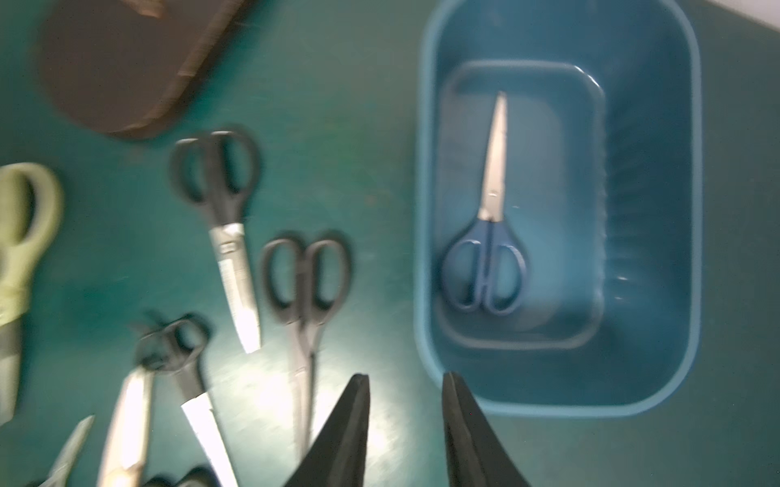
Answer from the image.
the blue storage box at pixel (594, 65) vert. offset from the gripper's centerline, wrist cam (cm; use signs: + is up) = +10.7
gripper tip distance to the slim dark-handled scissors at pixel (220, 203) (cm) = 21.1
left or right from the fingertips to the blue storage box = right
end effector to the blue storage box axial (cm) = 17.9
